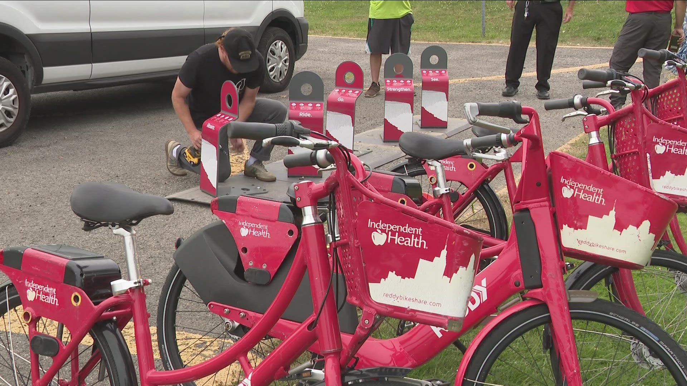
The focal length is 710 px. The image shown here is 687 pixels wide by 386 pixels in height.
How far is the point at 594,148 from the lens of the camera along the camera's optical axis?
3178mm

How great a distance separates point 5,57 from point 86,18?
821mm

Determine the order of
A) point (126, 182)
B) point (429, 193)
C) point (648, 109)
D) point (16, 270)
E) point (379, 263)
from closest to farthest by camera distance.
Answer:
point (379, 263)
point (16, 270)
point (648, 109)
point (429, 193)
point (126, 182)

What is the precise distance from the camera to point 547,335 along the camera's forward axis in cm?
237

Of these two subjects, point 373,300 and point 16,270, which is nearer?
point 373,300

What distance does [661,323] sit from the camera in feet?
10.9

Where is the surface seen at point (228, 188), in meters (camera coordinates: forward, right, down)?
(5.75, -0.94, -0.04)

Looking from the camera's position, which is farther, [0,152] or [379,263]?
[0,152]

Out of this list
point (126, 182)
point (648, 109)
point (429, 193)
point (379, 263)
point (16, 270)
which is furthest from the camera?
point (126, 182)

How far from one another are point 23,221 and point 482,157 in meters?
3.44

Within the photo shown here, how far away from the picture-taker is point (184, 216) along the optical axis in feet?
17.0

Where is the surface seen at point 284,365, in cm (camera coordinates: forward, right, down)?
(244, -20, 59)

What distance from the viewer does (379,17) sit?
9.16 m

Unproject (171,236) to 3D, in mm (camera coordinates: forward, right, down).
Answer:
(4812, -1171, 296)

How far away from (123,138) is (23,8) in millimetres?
1491

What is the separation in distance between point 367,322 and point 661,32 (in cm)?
635

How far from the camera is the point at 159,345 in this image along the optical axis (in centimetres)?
312

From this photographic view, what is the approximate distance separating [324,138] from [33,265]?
1.20 m

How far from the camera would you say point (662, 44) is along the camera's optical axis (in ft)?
24.3

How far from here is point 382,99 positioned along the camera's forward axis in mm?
9148

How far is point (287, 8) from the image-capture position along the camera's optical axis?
8.91 m

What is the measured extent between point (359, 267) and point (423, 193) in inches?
84.2

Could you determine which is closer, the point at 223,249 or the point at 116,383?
the point at 116,383
